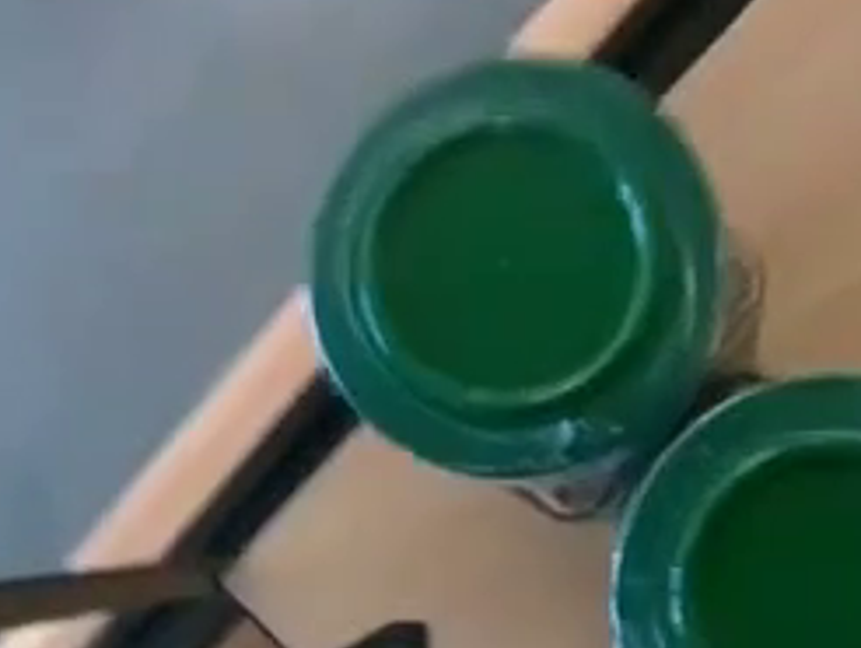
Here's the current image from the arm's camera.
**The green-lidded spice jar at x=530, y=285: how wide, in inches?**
1.7 inches

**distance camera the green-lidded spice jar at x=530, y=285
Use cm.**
11.2 centimeters

